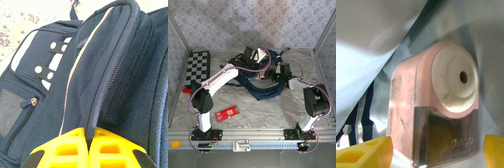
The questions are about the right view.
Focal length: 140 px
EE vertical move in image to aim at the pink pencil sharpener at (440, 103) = up
